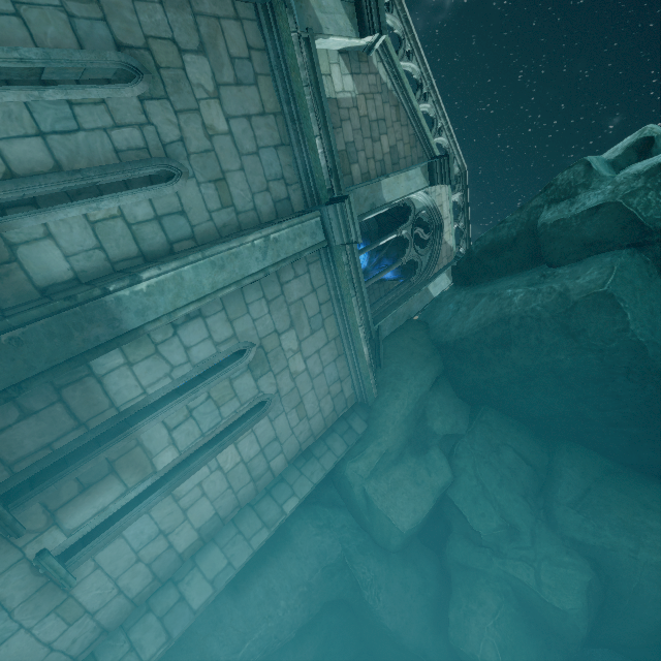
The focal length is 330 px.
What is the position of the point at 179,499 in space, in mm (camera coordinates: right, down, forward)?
(-2030, 2265, 4434)

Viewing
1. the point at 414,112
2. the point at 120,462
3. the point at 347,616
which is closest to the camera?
the point at 120,462

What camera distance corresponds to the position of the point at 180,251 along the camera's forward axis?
3951mm

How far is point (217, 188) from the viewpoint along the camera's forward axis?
13.9 ft

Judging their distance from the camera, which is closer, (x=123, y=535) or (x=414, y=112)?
(x=123, y=535)

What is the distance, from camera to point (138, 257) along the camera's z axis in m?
3.71

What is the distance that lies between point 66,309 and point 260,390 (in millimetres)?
2837

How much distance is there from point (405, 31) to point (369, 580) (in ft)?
39.6

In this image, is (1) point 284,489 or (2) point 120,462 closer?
(2) point 120,462

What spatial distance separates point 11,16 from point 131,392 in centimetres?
356

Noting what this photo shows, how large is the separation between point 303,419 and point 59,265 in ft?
13.6

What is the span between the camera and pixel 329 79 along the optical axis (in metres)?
6.63

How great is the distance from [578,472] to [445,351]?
339cm

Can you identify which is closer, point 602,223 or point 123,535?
point 123,535

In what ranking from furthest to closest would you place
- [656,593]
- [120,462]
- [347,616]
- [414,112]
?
[414,112], [347,616], [656,593], [120,462]

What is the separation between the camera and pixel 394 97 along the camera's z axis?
816cm

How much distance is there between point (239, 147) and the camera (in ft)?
14.4

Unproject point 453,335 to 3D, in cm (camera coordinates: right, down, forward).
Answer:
(283, 11, 759)

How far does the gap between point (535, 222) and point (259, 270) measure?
6030 mm

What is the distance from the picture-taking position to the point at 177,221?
13.0 feet

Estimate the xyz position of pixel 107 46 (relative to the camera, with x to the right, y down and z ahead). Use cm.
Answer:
(-220, -281, 327)

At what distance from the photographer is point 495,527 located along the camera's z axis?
599 cm

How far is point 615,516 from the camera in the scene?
5.65 m
